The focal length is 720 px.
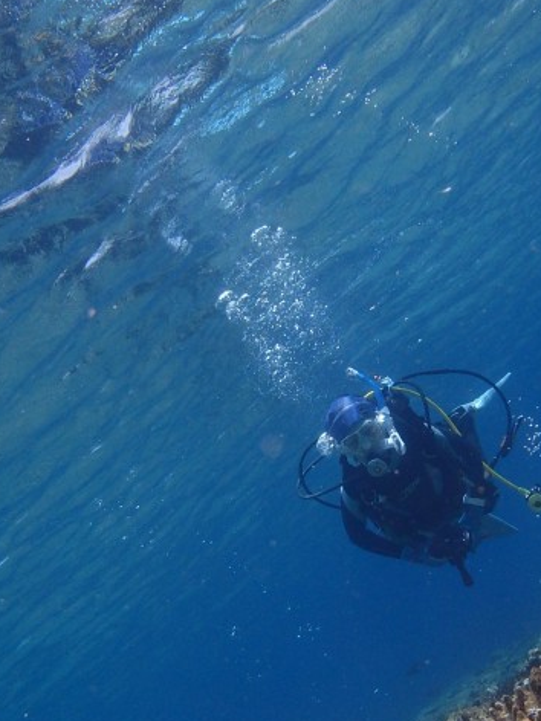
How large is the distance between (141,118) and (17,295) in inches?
164

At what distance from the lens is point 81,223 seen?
14.6m

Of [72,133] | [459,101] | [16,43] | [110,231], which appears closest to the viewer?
[16,43]

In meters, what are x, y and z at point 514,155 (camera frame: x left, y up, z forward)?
(-8.39, 7.01, 24.62)

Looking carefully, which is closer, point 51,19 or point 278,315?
point 51,19

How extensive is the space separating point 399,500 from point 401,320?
72.1 feet

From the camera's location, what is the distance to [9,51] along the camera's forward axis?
10.7 m

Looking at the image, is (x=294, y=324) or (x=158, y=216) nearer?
(x=158, y=216)

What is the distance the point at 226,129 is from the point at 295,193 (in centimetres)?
364

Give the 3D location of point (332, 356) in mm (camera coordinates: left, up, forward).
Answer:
(-2543, 116, 28913)

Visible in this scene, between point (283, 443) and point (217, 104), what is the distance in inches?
784

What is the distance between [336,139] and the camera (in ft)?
58.6

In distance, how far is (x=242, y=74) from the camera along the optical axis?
14.2 metres

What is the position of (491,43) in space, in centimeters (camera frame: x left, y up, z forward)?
(-565, 801, 1853)

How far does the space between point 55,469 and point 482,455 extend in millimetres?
14173

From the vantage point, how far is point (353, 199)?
66.7 feet

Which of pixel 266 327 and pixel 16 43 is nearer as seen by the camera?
pixel 16 43

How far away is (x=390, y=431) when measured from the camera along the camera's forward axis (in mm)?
9017

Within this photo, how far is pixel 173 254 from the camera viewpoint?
17.3m

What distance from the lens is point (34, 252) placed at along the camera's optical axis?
1422 cm

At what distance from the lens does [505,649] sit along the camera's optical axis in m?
20.3

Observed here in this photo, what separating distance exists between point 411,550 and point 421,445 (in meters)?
1.48

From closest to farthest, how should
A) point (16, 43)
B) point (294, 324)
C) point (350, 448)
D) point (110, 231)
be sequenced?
point (350, 448), point (16, 43), point (110, 231), point (294, 324)
